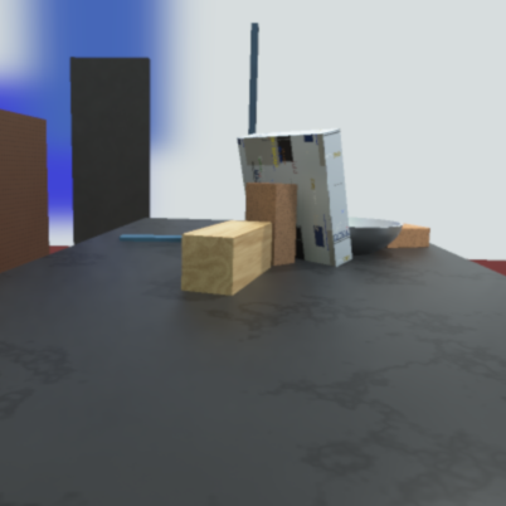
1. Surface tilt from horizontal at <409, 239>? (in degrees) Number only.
90
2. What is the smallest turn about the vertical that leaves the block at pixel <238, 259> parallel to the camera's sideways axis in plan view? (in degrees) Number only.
74
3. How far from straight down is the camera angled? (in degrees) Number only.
81
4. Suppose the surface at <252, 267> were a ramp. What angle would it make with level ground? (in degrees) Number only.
90
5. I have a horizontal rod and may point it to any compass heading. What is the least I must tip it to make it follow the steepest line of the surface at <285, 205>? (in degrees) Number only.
90
